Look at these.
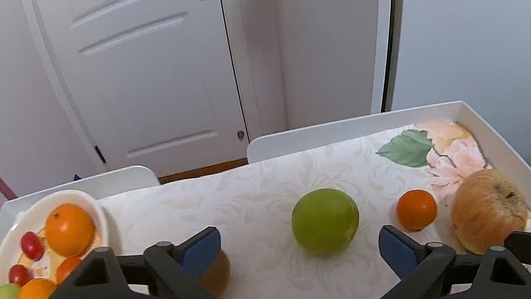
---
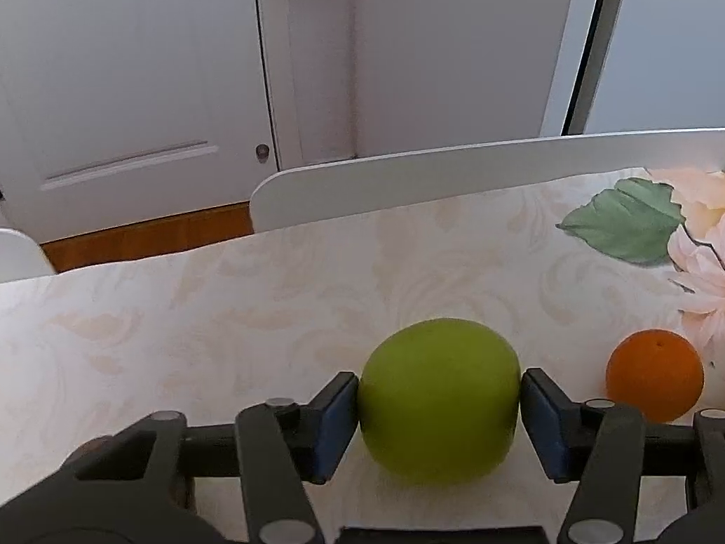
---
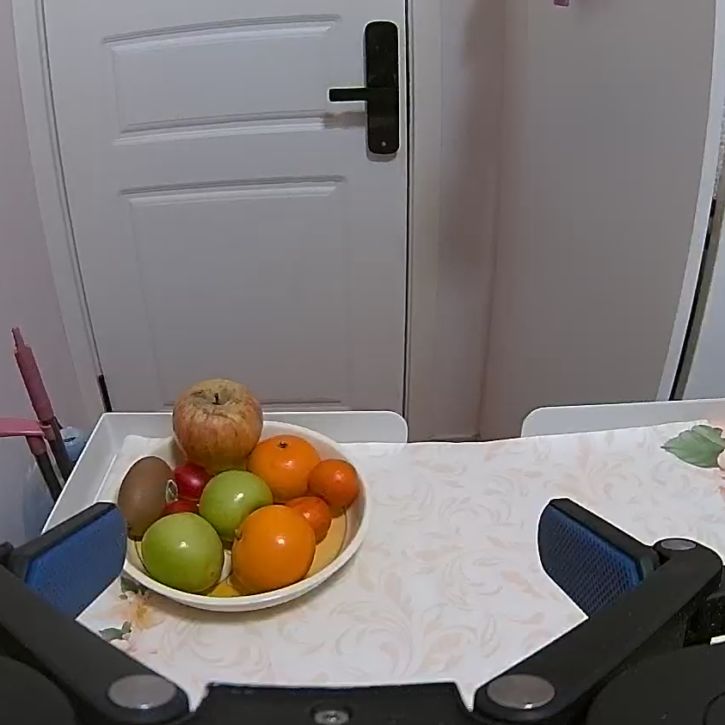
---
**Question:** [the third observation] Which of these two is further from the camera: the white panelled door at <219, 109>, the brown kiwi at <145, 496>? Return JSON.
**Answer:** {"answer": "white panelled door"}

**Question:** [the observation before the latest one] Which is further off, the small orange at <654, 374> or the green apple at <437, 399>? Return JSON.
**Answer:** {"answer": "small orange"}

